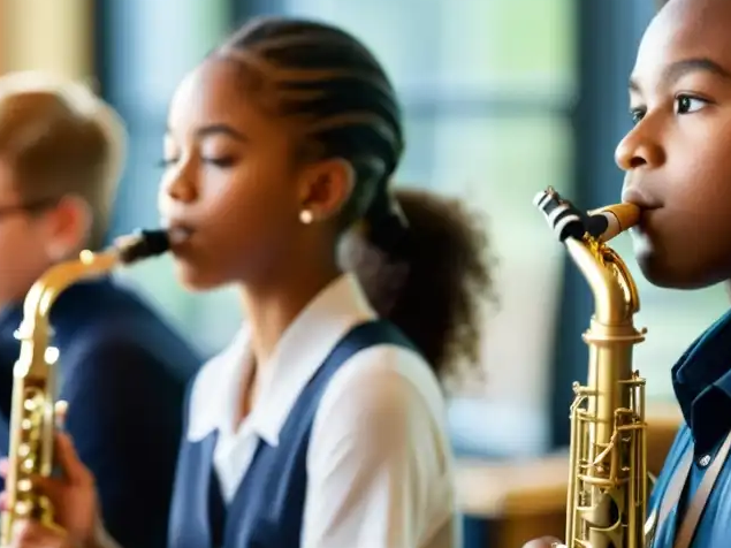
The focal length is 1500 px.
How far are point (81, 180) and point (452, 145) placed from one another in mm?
1455

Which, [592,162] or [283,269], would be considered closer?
[283,269]

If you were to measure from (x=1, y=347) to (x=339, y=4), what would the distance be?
1999 mm

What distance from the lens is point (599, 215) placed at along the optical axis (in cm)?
108

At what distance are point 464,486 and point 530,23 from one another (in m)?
1.07

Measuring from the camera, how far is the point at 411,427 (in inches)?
57.8

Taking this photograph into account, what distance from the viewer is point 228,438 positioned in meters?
1.61

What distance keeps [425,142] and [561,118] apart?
506 mm

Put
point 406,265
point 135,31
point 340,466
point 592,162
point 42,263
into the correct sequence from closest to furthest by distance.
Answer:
point 340,466 < point 406,265 < point 42,263 < point 592,162 < point 135,31

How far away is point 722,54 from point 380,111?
59 centimetres

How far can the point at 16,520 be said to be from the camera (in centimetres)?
161

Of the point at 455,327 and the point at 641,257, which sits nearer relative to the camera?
the point at 641,257

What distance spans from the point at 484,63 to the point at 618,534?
8.03 ft

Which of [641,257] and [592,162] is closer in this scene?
[641,257]

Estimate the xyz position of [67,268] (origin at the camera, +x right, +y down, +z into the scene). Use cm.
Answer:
(-35, -1, 178)

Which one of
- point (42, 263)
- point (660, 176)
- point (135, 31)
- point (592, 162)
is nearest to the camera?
point (660, 176)

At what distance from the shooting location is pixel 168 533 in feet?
5.89

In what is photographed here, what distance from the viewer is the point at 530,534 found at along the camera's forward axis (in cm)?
269

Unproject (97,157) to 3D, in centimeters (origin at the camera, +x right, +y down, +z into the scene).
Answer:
(-40, -17, 223)

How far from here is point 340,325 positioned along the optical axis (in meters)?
1.54

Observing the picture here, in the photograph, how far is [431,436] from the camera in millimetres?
1508

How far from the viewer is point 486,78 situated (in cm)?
345

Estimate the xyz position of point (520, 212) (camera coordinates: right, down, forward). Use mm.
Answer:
(345, -137, 3321)
